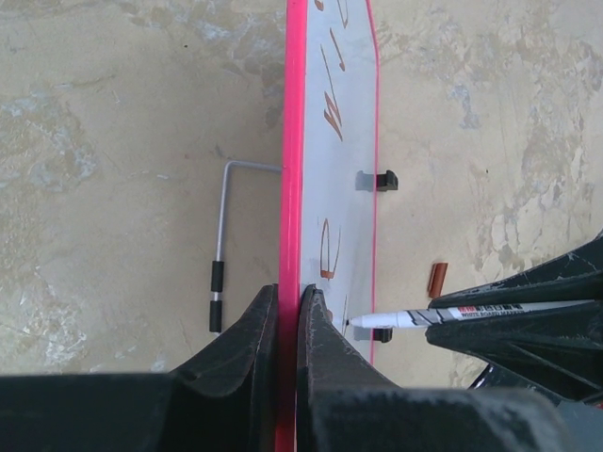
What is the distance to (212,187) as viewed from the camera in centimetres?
35.6

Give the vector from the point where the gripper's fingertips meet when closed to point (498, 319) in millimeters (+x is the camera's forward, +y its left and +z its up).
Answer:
(42, -98, -19)

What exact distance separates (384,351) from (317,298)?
1.045 ft

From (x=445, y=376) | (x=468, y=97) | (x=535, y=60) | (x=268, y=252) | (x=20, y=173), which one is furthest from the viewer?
(x=535, y=60)

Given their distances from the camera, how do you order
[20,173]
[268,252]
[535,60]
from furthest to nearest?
[535,60] > [268,252] > [20,173]

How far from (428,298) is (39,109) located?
1.311 ft

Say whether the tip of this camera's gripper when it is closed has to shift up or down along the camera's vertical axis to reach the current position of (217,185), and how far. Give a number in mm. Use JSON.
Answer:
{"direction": "up", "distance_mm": 61}

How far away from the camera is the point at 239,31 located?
1.220 feet

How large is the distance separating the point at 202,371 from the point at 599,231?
655 mm

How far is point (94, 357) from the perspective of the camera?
1.040 ft

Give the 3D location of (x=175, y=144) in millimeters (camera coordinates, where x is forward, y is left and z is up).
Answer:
(347, 106, 69)

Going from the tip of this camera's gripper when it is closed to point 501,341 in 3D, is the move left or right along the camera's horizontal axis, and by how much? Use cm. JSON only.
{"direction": "right", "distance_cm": 9.9}

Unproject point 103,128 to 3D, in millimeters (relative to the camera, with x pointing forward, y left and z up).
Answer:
(327, 158, 78)

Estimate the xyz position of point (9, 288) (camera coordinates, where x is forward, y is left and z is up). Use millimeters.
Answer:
(299, 213, -46)

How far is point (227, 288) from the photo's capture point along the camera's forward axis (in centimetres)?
35.7

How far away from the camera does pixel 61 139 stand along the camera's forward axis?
1.036 ft

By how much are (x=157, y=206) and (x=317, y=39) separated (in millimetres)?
230

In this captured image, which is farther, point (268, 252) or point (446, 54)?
point (446, 54)

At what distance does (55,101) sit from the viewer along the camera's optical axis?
12.41 inches

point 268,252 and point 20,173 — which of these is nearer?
point 20,173

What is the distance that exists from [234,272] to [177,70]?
0.18 metres

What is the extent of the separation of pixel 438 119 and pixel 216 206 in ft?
0.89

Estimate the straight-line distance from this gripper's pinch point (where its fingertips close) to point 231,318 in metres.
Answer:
0.22

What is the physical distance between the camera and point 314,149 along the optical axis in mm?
151

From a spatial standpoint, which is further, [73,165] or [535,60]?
[535,60]

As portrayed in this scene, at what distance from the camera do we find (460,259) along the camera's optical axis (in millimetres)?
460

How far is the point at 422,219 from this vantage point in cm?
44.2
